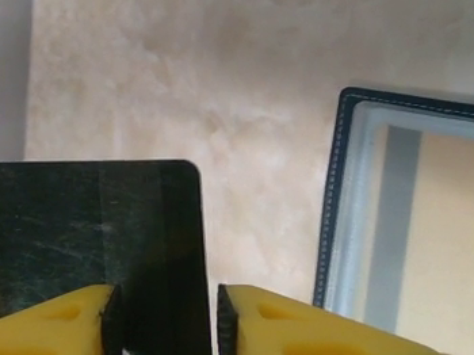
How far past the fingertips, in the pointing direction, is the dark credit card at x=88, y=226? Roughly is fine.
1 cm.
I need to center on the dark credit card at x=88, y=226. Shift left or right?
Left.
